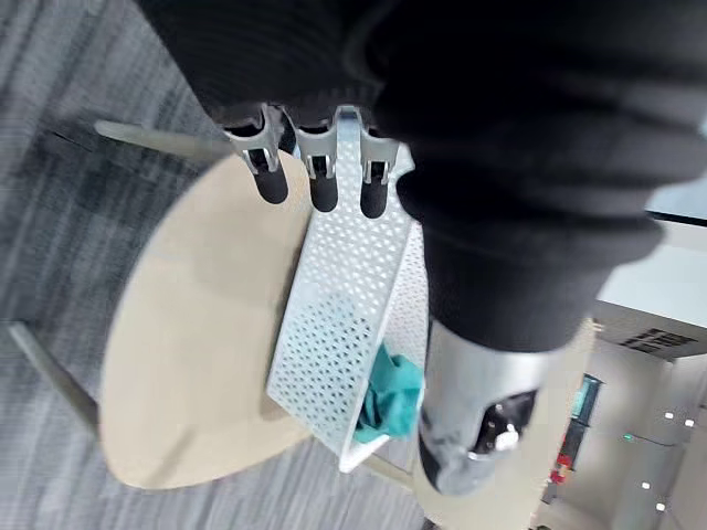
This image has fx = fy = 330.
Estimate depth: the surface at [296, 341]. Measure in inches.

14.5 in.

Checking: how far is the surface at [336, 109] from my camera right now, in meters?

0.109 m.

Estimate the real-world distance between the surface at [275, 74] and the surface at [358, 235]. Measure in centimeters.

27.8 cm.

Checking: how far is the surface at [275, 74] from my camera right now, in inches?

2.4 in.

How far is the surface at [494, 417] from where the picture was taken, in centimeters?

7.1 cm.

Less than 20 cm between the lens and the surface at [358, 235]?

No.

